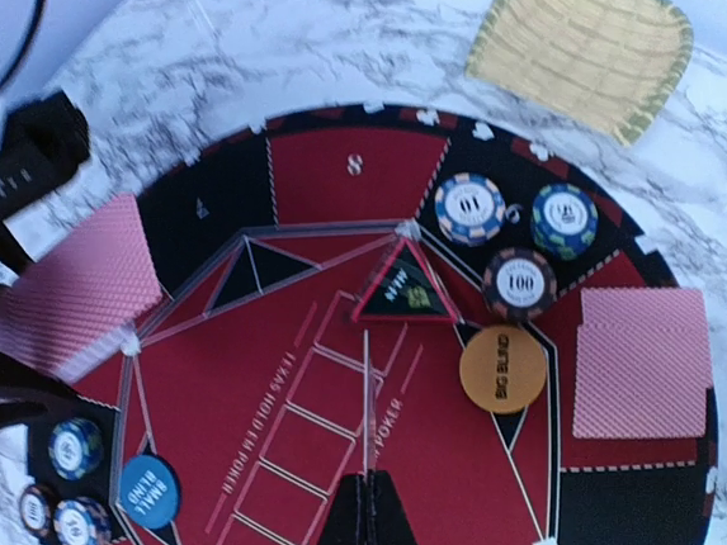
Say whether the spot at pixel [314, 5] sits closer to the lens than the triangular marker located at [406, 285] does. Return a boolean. false
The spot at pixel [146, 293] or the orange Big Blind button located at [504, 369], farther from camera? orange Big Blind button located at [504, 369]
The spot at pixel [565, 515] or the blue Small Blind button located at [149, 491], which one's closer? spot at pixel [565, 515]
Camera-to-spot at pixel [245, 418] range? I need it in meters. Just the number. 0.243
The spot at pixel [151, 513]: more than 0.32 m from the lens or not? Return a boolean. false
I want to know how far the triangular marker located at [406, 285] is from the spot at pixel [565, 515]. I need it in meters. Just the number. 0.160
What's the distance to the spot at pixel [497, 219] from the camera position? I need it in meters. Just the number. 0.237
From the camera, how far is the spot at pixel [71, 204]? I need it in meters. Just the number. 0.341
